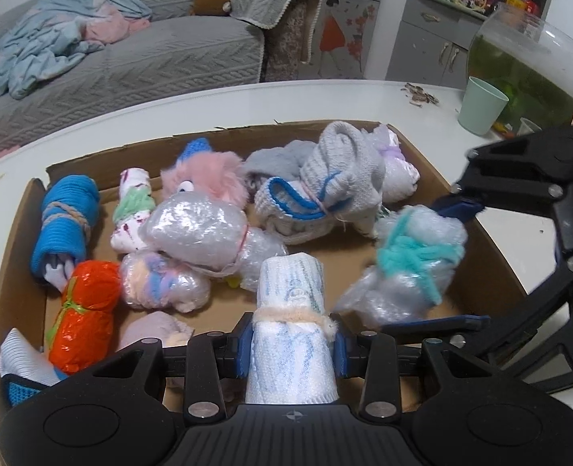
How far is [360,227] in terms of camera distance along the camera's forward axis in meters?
0.21

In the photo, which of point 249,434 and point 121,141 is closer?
point 249,434

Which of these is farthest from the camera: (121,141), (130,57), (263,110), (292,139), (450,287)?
(130,57)

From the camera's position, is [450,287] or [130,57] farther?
[130,57]

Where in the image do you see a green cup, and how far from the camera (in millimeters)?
(482, 104), 369 millimeters

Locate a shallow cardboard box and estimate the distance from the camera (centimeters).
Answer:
[492,257], 17.4 centimeters

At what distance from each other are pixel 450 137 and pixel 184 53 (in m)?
0.88

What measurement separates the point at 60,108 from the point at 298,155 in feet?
3.21

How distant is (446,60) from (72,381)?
1.50 metres

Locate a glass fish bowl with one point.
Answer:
(536, 68)

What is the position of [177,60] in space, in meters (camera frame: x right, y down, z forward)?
(-0.370, -0.589, 0.854)

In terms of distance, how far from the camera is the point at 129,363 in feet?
0.27

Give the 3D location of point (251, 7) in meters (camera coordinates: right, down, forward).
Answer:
(-0.129, -0.812, 0.848)

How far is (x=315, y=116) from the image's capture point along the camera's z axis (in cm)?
35.8

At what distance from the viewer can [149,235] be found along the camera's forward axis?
0.15 metres

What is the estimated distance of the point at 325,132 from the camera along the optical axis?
184mm

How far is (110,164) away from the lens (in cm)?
21.0

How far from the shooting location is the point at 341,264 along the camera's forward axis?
0.21 metres

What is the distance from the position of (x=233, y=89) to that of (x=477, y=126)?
38.9cm

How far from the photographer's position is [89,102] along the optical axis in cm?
77.8
